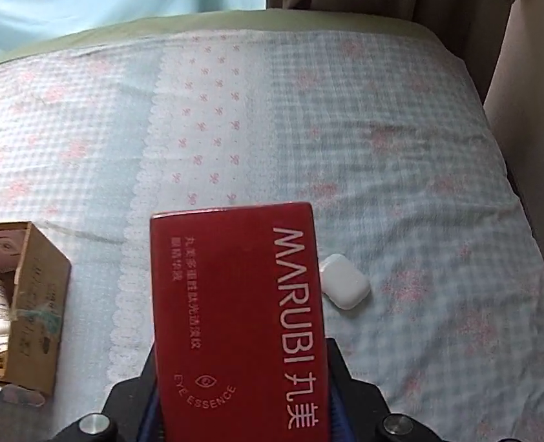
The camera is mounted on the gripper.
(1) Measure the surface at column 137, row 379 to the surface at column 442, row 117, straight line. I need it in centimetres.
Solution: 57.5
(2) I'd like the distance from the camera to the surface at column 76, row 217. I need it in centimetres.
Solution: 47.0
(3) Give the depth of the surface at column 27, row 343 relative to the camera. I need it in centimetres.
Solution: 32.3
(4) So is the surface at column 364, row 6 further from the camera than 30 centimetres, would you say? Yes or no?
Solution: yes
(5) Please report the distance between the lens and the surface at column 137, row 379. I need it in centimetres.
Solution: 8.9
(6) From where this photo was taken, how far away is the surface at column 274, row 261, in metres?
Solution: 0.093
